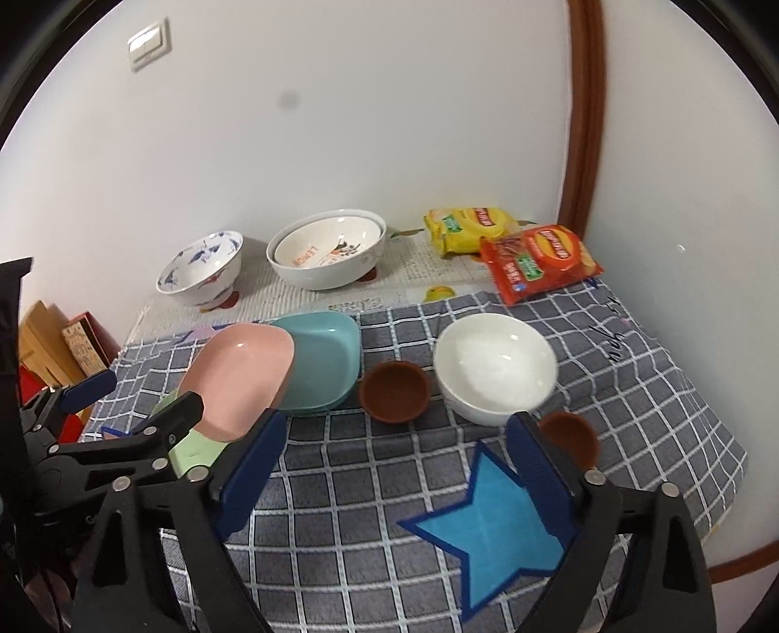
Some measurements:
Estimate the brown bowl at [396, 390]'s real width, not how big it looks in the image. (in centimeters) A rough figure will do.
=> About 7 centimeters
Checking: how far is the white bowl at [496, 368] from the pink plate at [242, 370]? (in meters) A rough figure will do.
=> About 0.28 meters
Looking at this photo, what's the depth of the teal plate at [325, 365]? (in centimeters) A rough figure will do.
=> About 35 centimeters
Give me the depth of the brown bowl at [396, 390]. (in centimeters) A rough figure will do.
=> About 31 centimeters
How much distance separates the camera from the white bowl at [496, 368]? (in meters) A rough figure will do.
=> About 0.31 meters
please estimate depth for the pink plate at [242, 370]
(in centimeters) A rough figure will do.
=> About 31 centimeters
